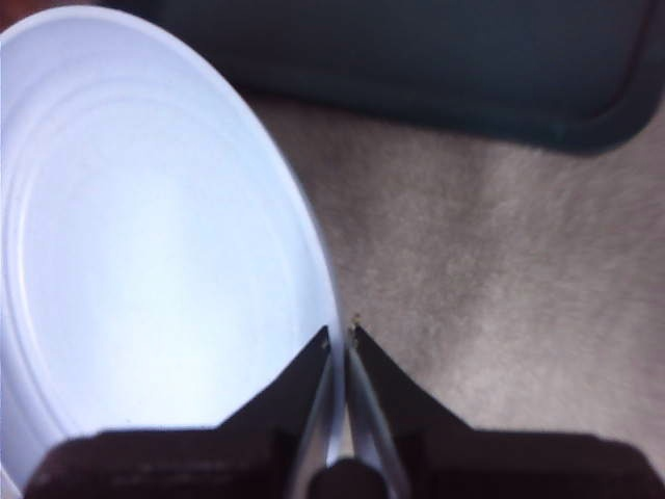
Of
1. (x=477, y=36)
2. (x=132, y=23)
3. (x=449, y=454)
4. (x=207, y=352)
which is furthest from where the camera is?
(x=477, y=36)

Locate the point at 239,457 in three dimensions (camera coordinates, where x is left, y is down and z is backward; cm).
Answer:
(1.2, 2.4, -5.4)

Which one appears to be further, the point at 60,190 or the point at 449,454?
the point at 60,190

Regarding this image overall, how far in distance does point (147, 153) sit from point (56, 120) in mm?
38

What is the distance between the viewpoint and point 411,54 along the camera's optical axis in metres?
0.20

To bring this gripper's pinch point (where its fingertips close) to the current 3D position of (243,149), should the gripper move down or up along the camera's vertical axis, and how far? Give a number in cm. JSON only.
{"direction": "up", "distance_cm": 5.6}

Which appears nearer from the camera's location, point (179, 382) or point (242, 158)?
point (242, 158)

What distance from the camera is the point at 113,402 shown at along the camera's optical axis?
188mm

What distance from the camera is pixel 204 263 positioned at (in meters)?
0.16

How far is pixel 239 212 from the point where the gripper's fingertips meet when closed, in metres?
0.05

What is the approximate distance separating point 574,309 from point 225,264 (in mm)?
135

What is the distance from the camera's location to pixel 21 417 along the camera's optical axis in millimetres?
193

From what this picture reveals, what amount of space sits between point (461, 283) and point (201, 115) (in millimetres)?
123

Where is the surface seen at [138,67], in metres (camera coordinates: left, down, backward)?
(0.062, -0.056, -0.145)

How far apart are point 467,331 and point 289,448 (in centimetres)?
14.3

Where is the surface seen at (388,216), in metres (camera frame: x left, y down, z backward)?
(-0.021, -0.014, -0.209)

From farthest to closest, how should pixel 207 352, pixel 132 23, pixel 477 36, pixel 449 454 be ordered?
pixel 477 36, pixel 207 352, pixel 132 23, pixel 449 454

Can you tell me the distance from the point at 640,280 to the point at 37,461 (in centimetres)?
24.8

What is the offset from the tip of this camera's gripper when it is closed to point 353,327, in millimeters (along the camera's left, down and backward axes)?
(-4, -4, 6)

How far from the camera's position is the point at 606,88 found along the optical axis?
17.9cm

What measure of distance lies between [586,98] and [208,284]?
0.16 meters

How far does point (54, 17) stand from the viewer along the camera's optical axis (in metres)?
0.14

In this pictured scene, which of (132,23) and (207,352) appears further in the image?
(207,352)

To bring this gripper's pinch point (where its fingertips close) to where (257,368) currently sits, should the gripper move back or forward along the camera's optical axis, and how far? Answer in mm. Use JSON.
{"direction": "forward", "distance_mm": 25}

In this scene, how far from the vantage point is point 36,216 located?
0.611 feet

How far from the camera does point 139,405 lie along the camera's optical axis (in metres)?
0.18

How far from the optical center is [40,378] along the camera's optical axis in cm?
19.7
